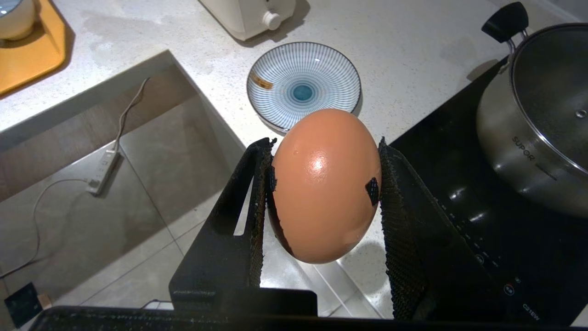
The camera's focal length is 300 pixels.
1. What's the camera's distance to the spot at [19, 261]?
1.177 metres
2. Give me the range from the camera to the striped plate at [303, 85].
0.499 metres
3. Compute the depth of the spot at [189, 187] in camera coordinates.
1.325 metres
